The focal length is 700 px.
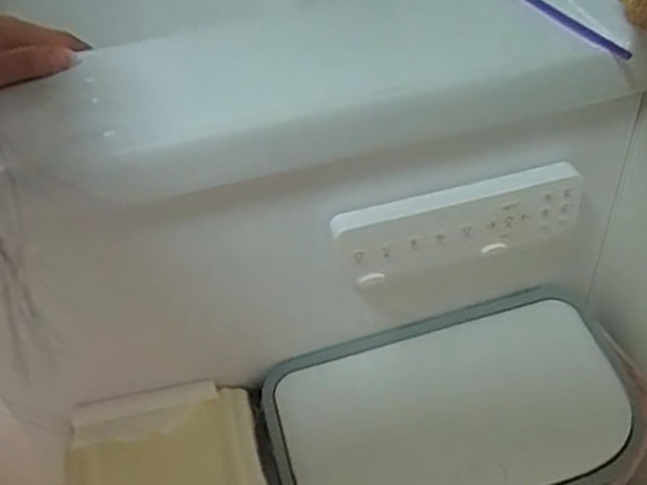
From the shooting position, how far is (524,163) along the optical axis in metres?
0.465

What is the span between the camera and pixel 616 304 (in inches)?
21.22

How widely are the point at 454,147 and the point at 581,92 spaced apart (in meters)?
0.085

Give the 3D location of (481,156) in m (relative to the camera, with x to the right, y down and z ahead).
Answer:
(0.102, -0.056, 0.454)

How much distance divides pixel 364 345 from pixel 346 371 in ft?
0.081

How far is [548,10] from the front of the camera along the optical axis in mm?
460

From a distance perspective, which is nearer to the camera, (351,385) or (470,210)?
(470,210)

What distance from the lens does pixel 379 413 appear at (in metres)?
0.524

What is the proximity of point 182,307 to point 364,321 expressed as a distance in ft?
0.441

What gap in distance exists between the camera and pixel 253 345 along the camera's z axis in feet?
1.719

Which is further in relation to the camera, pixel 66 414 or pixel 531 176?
pixel 66 414

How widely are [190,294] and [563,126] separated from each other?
10.80 inches

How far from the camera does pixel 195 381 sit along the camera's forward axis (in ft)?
1.746

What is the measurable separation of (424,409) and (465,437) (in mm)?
37

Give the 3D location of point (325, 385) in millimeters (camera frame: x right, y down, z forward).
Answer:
(2, 111, 539)

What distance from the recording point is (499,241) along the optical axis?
1.589 feet

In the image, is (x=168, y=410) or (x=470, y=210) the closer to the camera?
(x=470, y=210)

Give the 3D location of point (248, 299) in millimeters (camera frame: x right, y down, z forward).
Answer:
(-53, 40, 494)

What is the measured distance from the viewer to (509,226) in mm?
479

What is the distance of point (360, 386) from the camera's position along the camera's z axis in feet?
1.765

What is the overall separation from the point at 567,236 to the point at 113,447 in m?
0.357
